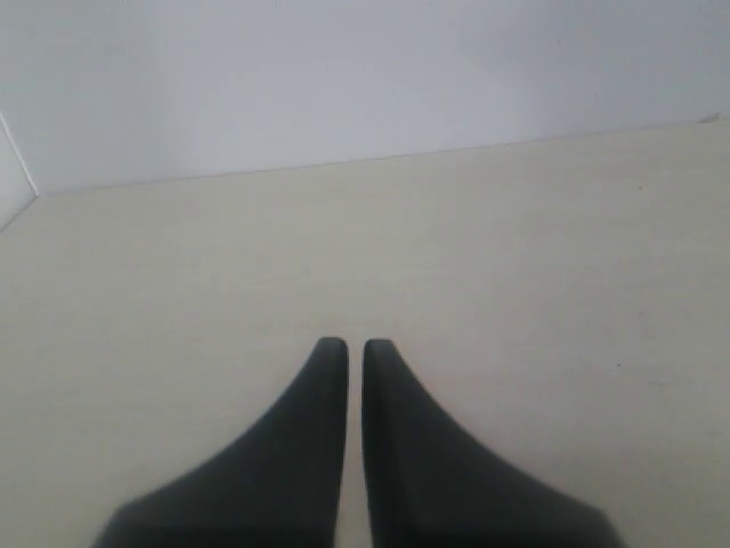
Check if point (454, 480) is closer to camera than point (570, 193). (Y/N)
Y
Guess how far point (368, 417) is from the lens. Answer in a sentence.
The camera is 0.098 m from point (368, 417).
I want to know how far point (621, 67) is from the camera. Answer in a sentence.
That's 0.607 m.
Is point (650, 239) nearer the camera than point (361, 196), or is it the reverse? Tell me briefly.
Point (650, 239), by the look of it.
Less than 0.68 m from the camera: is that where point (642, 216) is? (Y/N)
Y
